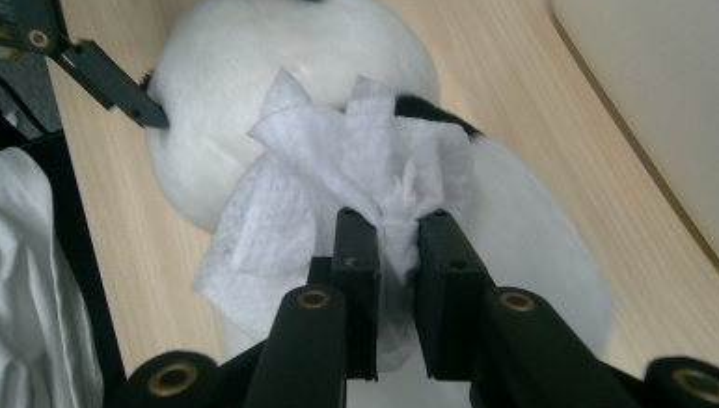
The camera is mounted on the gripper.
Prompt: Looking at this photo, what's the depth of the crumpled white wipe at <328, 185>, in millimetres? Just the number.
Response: 98

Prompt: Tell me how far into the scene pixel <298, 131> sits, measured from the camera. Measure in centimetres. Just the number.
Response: 9.8

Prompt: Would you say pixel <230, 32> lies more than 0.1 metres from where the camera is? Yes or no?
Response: Yes

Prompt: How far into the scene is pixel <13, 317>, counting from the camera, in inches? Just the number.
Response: 10.3

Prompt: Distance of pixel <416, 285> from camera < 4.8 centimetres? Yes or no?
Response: No

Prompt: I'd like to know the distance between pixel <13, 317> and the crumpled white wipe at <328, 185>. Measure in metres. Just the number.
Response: 0.288

